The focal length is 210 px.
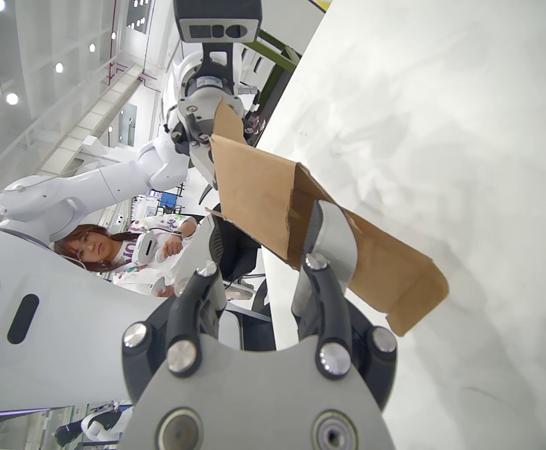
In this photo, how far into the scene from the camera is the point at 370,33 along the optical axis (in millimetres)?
300

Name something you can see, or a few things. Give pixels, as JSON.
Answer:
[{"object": "carton", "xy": [251, 187]}]

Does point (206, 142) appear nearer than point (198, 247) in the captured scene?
No

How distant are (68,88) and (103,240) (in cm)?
590.8

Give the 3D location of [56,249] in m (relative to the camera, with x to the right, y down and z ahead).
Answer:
(-0.840, 0.158, 0.755)

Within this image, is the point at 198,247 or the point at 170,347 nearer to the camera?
the point at 170,347

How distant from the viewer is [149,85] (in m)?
5.301

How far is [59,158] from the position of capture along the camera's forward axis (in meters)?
4.118

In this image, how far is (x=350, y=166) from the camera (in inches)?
11.90

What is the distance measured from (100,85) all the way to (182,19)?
23.683ft

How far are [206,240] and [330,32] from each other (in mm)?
500

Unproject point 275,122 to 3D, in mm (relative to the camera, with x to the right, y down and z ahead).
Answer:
(23, -249, 566)

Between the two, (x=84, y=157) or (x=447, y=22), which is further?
(x=84, y=157)

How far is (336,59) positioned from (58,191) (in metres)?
0.590

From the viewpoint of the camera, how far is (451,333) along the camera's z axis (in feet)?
0.529

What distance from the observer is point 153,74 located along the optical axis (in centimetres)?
529.7

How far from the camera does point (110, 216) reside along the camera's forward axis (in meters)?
4.616

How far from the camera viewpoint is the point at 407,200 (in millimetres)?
220
